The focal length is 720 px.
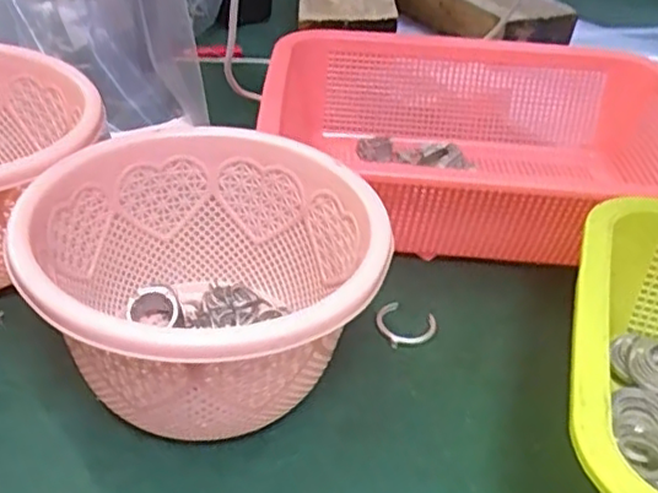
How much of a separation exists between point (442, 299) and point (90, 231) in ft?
0.631

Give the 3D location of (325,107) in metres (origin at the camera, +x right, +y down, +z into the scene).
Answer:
(-0.002, -0.101, 0.523)

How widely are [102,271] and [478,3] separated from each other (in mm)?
455

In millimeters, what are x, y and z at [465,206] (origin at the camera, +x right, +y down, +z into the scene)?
(73, -21, 387)

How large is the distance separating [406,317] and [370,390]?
2.27 inches

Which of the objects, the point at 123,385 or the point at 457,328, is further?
the point at 457,328

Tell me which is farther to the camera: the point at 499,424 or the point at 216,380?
the point at 499,424

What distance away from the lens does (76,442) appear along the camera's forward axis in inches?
12.02

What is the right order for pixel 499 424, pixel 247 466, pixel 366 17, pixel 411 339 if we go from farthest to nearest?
pixel 366 17 > pixel 411 339 > pixel 499 424 > pixel 247 466

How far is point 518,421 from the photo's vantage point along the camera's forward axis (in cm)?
33.5

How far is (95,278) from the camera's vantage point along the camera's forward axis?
33.9cm

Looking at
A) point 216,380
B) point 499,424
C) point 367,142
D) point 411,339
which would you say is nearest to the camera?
point 216,380

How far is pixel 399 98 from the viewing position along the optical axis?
52.4 cm

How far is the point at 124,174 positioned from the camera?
1.104 ft

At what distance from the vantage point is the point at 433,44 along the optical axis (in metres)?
0.506

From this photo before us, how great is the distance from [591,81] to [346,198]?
0.276 metres

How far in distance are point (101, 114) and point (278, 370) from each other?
18.0 cm

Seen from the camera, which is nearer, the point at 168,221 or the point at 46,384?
the point at 46,384

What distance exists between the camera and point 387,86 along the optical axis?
1.696 ft

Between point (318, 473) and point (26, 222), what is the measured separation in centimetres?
16.0

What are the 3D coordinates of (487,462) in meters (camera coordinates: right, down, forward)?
(0.069, 0.094, 0.317)

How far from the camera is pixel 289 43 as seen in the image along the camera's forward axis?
1.620 ft

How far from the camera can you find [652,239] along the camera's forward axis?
1.161 feet
